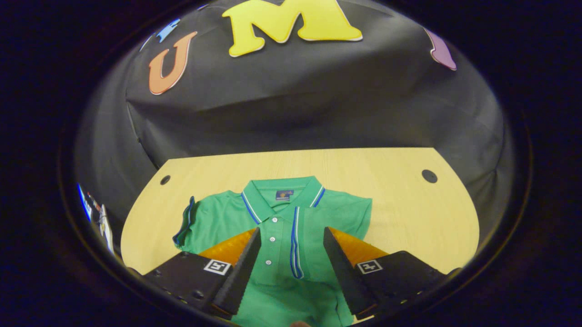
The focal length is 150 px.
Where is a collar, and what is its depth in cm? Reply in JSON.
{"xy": [261, 211], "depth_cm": 25.9}
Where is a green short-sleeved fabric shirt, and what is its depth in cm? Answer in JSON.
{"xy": [288, 205], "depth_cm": 26.7}
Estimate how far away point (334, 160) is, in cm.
37.1
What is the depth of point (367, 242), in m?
0.189
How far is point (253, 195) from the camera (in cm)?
29.3
